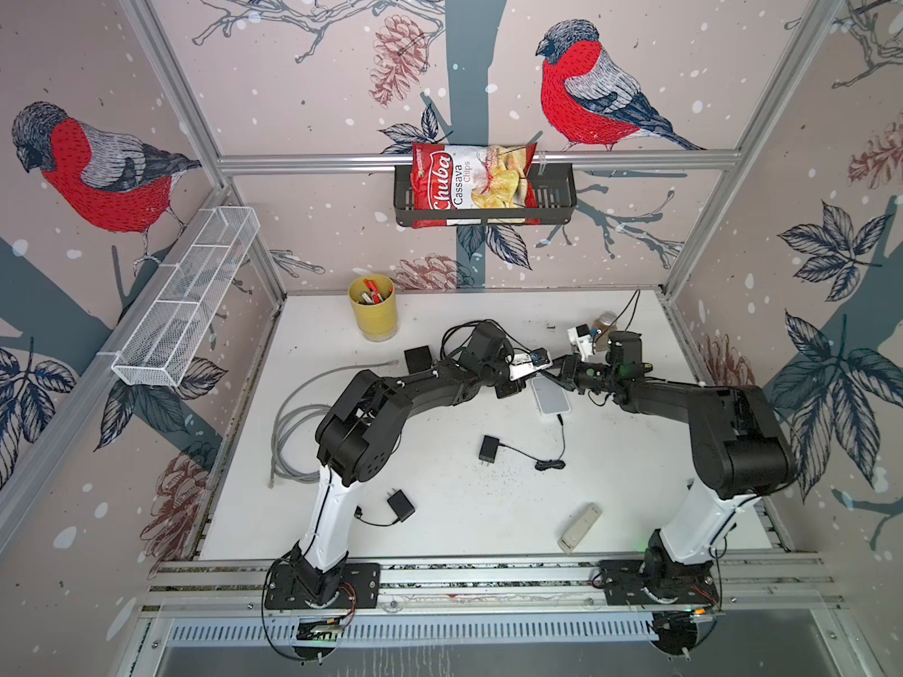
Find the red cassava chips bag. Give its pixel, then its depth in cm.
(443, 176), 88.7 cm
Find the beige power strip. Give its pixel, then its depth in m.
(587, 518), 0.790 m
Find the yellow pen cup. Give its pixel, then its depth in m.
(375, 305), 1.004 m
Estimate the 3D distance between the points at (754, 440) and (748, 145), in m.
0.721
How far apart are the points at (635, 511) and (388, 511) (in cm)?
49.5
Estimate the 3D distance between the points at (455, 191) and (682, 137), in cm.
53.5
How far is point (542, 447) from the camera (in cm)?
92.5
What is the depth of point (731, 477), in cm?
49.2
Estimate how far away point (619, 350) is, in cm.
79.5
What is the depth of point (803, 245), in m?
0.780
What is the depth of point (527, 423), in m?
0.960
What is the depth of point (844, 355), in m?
0.710
